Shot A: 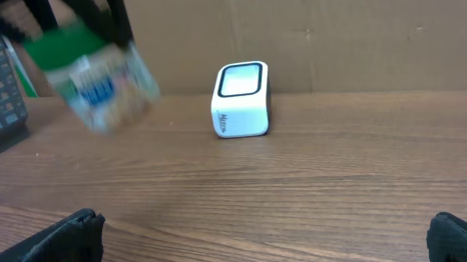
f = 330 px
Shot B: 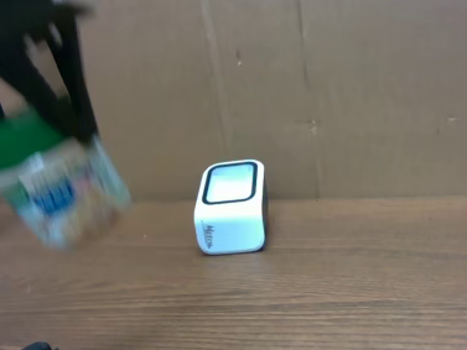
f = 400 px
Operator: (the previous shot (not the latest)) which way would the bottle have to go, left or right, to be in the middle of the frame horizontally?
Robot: right
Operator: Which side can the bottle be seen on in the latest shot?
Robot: left
